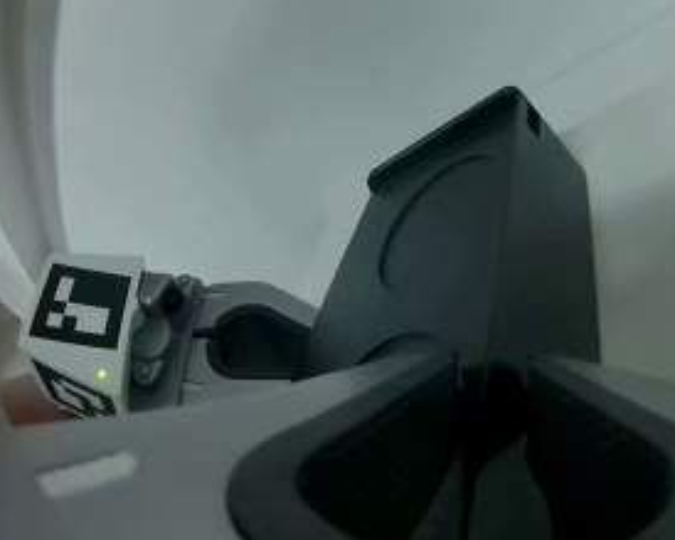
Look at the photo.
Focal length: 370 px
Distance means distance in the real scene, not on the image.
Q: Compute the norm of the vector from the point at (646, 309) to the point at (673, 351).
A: Roughly 0.9in.
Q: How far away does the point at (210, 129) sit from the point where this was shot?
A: Roughly 21.6in.
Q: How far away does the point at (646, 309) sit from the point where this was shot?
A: Roughly 4.8in.
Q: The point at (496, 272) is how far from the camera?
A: Roughly 4.8in.
